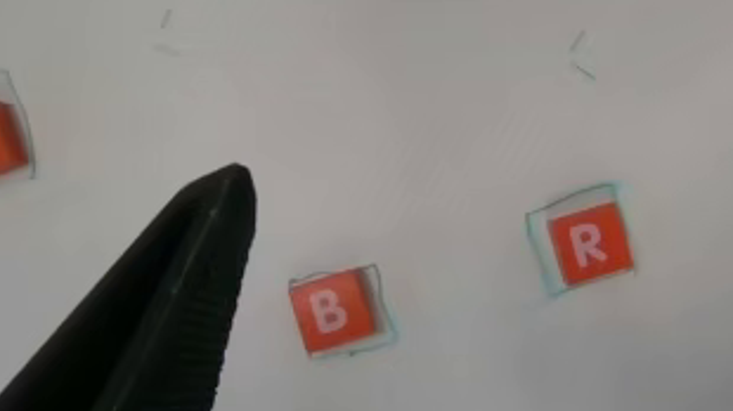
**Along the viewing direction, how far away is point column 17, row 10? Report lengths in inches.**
14.3 inches.

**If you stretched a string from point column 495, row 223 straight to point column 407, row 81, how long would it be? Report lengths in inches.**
Best guess: 2.9 inches.

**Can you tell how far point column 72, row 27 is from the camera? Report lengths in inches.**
Roughly 14.2 inches from the viewpoint.

